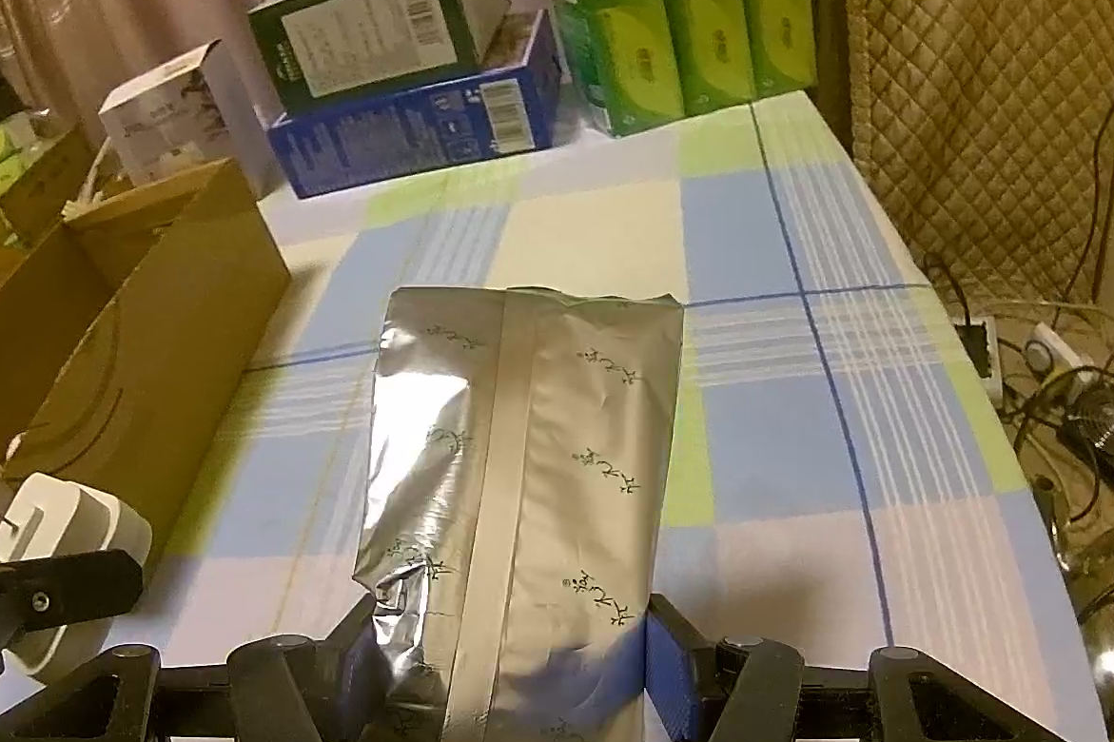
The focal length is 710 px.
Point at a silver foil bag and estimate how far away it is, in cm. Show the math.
Pixel: (523, 413)
Opposite edges: (362, 531), (652, 558)
Span in pixels = √((652 - 362)² + (558 - 531)²) = 291 px
Physical span ≈ 5.5 cm
Distance = focal length · physical span / span in pixels = 710 · 5.5 / 291 = 13.4 cm
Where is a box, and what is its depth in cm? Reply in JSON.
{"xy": [492, 112], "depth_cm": 61.0}
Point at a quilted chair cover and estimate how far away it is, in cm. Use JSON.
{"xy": [983, 23], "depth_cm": 55.6}
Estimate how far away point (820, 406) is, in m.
0.357
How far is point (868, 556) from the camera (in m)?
0.290
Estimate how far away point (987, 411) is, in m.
0.322
